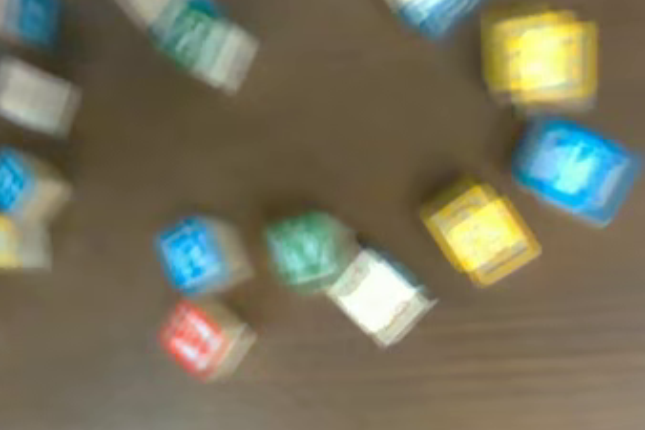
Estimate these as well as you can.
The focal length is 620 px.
Let's figure out how wide the wooden cube near (478, 230) is. Answer in m. Use a full sentence.

The real width of the wooden cube near (478, 230) is roughly 0.036 metres.

